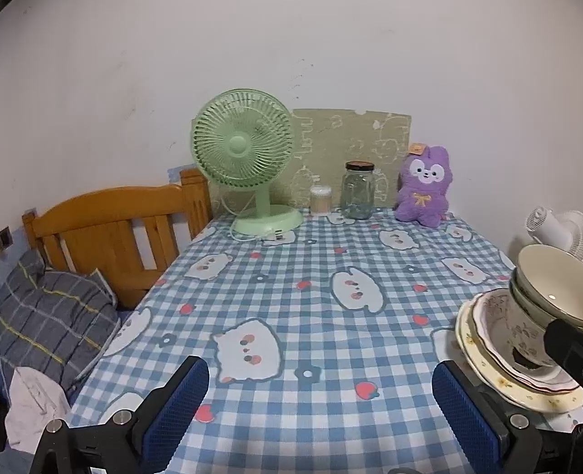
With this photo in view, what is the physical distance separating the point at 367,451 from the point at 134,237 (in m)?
0.92

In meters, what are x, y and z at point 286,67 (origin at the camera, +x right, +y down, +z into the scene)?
(-0.023, -0.450, 0.638)

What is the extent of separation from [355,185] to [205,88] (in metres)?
0.49

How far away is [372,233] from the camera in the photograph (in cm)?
60.6

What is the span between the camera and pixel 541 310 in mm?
159

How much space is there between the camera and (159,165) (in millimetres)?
757

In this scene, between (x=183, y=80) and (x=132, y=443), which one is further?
(x=183, y=80)

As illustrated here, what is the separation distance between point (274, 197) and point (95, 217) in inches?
25.16

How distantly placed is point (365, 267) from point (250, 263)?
0.21 meters

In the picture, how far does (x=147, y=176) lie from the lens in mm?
772

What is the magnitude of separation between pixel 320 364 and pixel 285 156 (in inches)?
15.81

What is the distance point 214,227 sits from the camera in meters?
0.69

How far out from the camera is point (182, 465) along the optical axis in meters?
0.17

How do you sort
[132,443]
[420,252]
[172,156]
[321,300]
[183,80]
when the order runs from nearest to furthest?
[132,443] < [321,300] < [420,252] < [183,80] < [172,156]

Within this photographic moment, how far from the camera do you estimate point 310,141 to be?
718mm

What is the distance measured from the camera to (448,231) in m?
0.62

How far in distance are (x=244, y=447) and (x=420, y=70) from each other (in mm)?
855

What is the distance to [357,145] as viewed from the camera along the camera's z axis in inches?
28.00

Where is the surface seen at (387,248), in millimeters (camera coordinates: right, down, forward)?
(192, 20, 535)

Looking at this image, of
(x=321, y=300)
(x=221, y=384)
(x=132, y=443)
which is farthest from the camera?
(x=321, y=300)

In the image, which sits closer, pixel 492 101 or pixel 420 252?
pixel 420 252

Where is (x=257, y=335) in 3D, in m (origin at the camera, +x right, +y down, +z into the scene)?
(-0.044, 0.121, 0.329)

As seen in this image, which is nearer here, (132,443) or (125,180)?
(132,443)
